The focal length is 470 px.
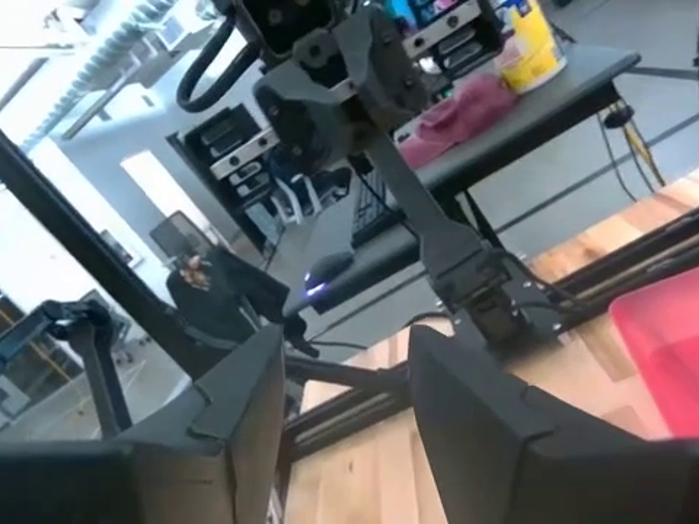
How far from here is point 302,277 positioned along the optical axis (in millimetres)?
1083

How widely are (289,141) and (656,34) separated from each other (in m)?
4.413

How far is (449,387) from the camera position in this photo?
84 millimetres

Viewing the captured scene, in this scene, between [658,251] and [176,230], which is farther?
[176,230]

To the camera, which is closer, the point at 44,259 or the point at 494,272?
the point at 494,272

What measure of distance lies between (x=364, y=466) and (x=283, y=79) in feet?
1.657

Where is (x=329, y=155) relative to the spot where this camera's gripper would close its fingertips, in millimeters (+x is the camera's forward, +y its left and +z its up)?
(143, 11, 76)

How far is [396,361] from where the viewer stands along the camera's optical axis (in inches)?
29.05

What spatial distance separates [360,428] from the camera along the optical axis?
26.04 inches

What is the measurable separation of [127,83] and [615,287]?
536.7cm

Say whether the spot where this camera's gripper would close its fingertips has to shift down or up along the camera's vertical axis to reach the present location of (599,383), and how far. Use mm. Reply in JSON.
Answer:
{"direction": "down", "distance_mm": 105}

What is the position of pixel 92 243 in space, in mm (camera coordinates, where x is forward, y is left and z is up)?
(559, 322, 23)

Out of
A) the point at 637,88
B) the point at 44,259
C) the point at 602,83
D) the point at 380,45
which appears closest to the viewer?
the point at 380,45

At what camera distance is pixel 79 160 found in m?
4.678

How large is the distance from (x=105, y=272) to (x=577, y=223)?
7.319 feet

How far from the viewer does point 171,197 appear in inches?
199.53

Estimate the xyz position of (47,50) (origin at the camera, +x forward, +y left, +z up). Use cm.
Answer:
(359.6, 246.2, 173.1)

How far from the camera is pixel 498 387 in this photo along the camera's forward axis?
7.7 centimetres

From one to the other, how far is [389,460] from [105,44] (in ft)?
15.434

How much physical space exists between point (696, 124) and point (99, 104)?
495.3 centimetres

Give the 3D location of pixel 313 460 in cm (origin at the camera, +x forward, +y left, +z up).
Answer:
(66.2, 5.2, -28.2)

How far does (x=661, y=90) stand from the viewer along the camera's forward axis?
114.51 inches

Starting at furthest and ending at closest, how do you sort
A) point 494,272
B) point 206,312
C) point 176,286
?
1. point 176,286
2. point 206,312
3. point 494,272

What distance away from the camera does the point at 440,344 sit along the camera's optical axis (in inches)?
3.77

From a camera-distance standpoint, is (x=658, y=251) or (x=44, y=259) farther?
(x=44, y=259)

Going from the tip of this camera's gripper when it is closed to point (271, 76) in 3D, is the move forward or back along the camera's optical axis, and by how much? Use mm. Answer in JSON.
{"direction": "forward", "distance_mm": 138}

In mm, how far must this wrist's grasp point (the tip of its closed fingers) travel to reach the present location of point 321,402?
661
